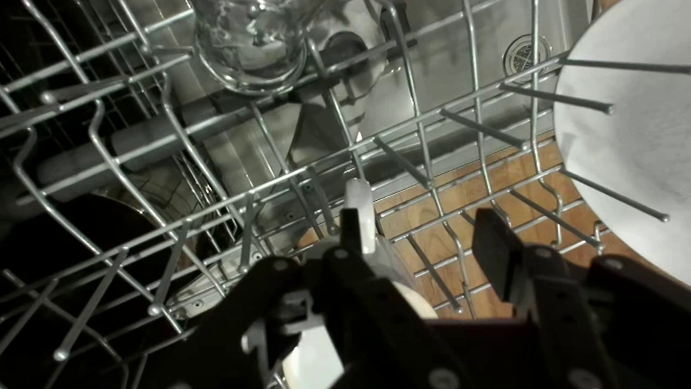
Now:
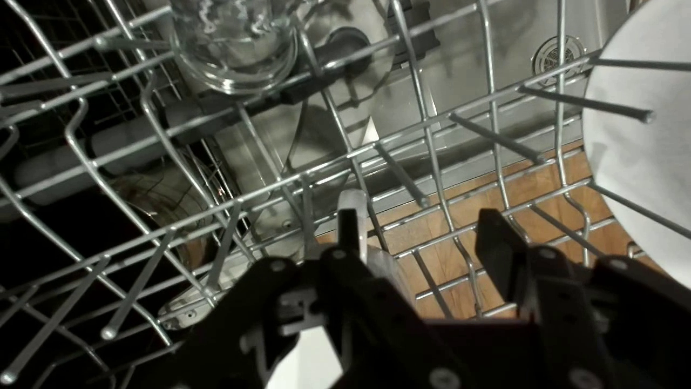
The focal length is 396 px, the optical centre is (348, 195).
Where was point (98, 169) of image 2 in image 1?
[120, 166]
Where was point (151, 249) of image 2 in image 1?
[166, 241]
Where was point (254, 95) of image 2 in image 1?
[267, 95]
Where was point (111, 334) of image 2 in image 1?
[157, 310]
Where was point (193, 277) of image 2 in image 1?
[204, 267]
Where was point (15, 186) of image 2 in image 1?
[39, 184]
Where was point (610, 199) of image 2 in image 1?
[579, 182]
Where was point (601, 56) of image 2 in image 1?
[569, 57]
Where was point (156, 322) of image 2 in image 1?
[168, 311]
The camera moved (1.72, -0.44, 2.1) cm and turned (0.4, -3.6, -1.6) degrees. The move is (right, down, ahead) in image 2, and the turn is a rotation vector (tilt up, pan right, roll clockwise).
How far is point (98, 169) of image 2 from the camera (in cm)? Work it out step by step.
Match in image 1: (120, 166)
Lens distortion: small
With the camera's turn undone = (120, 166) rotated by (-0.4, 3.6, 1.6) degrees = (153, 164)
Parallax in x = 153 - 98 = 55 px
Pixels from centre = 153 - 348 = -195 px
Depth = (focal length * move right - pixels from centre * move ahead) / parallax = (396 * 1.72 - (-195) * 2.1) / 55 = (681.12 - (-409.5)) / 55 = 1090.62 / 55 = 19.8 cm
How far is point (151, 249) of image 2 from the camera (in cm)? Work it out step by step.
Match in image 1: (166, 241)
Lens distortion: small
With the camera's turn undone = (166, 241) rotated by (-0.4, 3.6, 1.6) degrees = (194, 238)
Parallax in x = 194 - 151 = 43 px
Pixels from centre = 194 - 348 = -154 px
Depth = (focal length * move right - pixels from centre * move ahead) / parallax = (396 * 1.72 - (-154) * 2.1) / 43 = (681.12 - (-323.4)) / 43 = 1004.52 / 43 = 23.4 cm
